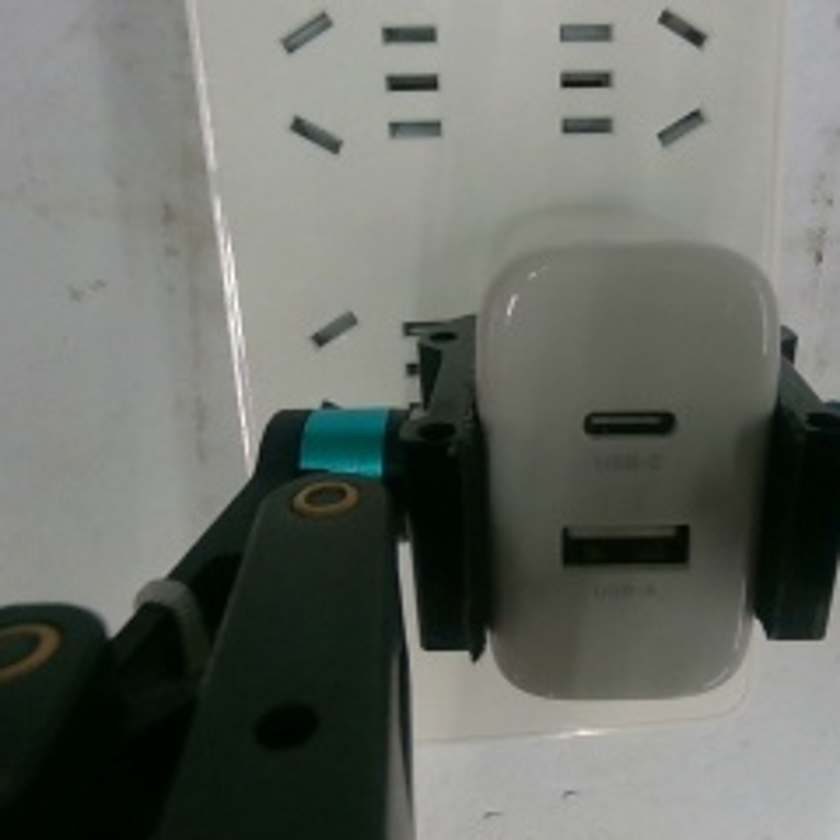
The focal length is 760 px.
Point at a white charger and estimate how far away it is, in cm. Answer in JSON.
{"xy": [628, 334], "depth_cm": 8.7}
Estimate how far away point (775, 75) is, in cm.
11.1
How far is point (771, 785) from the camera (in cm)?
17.9
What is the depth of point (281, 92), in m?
0.107
